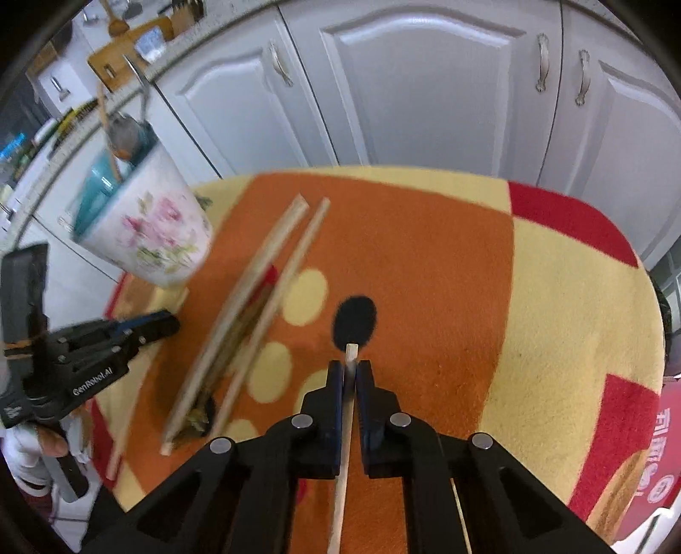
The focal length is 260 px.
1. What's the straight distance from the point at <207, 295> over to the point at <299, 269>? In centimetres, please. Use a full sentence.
Measured point to point, the point at <207, 295> and the point at <299, 269> are 8.9 centimeters apart.
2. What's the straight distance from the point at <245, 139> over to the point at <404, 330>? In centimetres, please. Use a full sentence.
Measured point to point, the point at <245, 139> and the point at <404, 330> are 67.7 centimeters apart.
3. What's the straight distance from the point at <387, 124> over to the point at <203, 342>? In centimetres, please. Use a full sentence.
Measured point to point, the point at <387, 124> and the point at <203, 342> are 48.1 centimeters apart.
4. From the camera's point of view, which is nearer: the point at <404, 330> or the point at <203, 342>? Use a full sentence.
Measured from the camera, the closer of the point at <404, 330> and the point at <203, 342> is the point at <404, 330>.
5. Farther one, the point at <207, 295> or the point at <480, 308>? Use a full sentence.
Of the pair the point at <207, 295> and the point at <480, 308>, the one farther out is the point at <207, 295>.
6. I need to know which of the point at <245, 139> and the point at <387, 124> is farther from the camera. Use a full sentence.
Of the two, the point at <245, 139> and the point at <387, 124>, the farther is the point at <245, 139>.
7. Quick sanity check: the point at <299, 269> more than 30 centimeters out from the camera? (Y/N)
N
